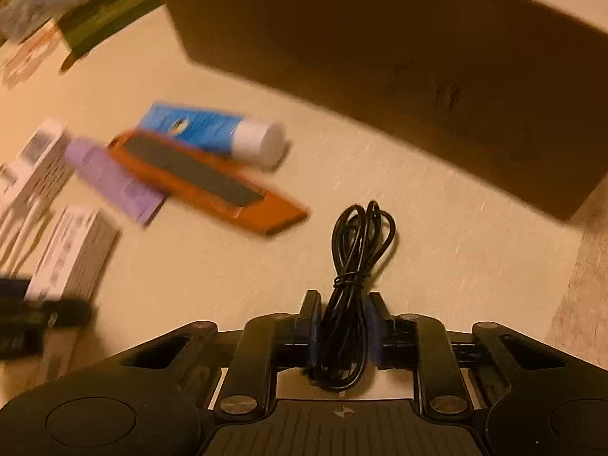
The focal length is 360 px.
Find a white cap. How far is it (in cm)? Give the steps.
Location: (257, 142)
Opposite edges: (231, 140), (285, 148)
Apparent span = sqrt((285 - 231)^2 + (148 - 140)^2) = 55 px
Physical span ≈ 3.3 cm
Distance from the camera = focal length * physical span / apparent span = 360 * 3.3 / 55 = 21.6 cm
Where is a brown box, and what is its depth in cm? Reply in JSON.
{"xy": [497, 38], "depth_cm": 12.4}
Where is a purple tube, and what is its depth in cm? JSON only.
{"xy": [89, 159], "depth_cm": 21.3}
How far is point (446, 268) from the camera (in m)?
0.18
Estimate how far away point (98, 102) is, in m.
0.29
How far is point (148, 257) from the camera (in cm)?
19.6
